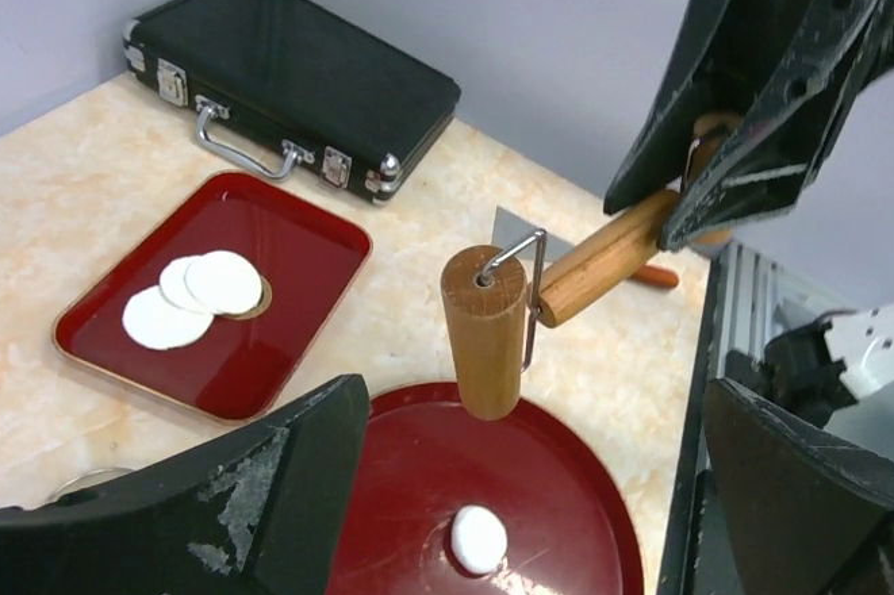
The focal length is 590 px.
Of the red plate at (223,375) and the dough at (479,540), the narrower object in reality is the dough.
In this picture, the red plate at (223,375) is positioned, with respect to the dough, to the left.
Compared with the red plate at (223,375), the wooden roller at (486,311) is, in distance from the camera, closer.
The side of the image the red plate at (223,375) must move toward to reach the wooden roller is the right.
The depth of the wooden roller relative to the dough, from the camera's perspective: closer.
The red plate at (223,375) is the target; the vertical direction the dough needs to travel in the image is up.
Vertical direction of the wooden roller from the dough in the frame: up
